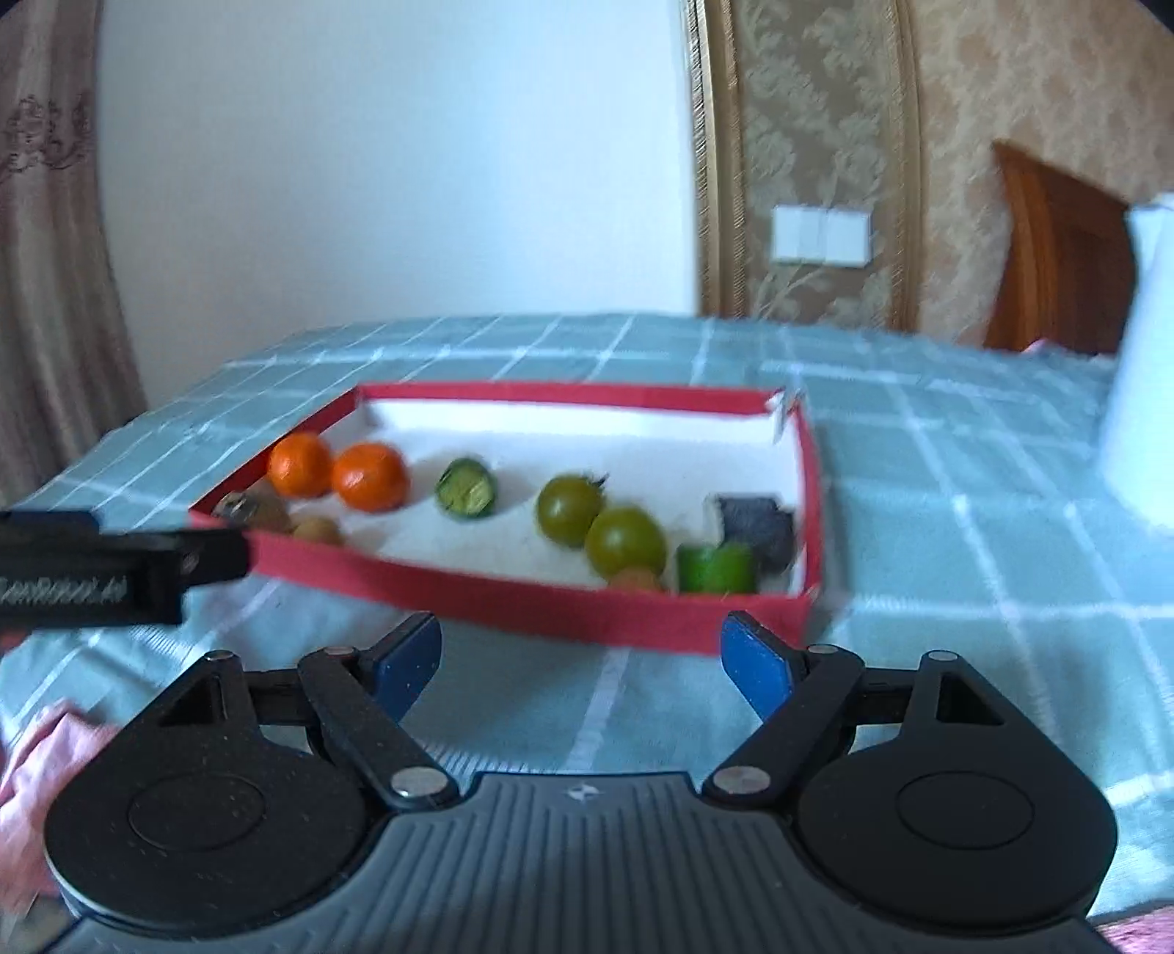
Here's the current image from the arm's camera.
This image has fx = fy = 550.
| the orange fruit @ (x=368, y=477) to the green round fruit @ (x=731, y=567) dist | 20 cm |
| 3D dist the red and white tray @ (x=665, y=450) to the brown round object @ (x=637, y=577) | 15 cm |
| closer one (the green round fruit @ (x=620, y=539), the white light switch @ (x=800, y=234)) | the green round fruit |
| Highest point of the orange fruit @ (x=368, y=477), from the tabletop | 4 cm |
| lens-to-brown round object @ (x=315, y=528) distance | 25 cm |
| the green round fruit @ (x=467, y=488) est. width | 3 cm |
